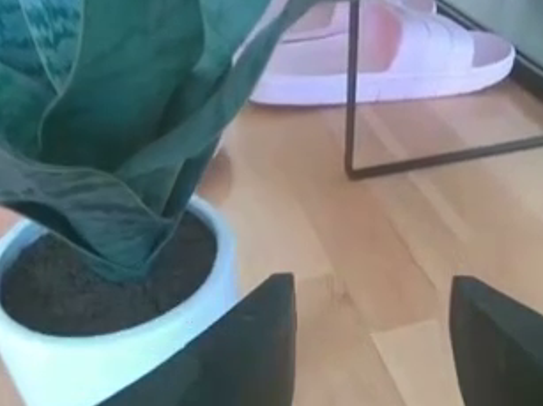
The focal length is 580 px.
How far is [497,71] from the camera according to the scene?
0.488 metres

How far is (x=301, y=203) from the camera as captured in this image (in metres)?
0.376

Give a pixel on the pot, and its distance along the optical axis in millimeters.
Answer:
[94, 295], 226 millimeters

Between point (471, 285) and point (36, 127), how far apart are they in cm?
16.0

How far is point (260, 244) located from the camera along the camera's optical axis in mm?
346

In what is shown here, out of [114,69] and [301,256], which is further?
[301,256]

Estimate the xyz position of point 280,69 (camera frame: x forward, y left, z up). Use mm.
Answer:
(479, -8, 110)

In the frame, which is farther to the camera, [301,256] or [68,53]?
[301,256]

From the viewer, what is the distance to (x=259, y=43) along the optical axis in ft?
0.442

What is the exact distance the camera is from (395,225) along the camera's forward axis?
356mm

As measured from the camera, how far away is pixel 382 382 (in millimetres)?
266

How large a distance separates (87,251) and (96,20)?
10.4cm

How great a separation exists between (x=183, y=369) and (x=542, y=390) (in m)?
0.044

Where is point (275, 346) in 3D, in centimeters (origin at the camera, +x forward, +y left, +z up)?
(8.0, -0.1, -2.0)

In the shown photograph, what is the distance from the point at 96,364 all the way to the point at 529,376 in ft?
0.543

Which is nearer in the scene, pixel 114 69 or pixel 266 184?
pixel 114 69

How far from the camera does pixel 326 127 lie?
451mm

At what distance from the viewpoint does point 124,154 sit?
18.3cm
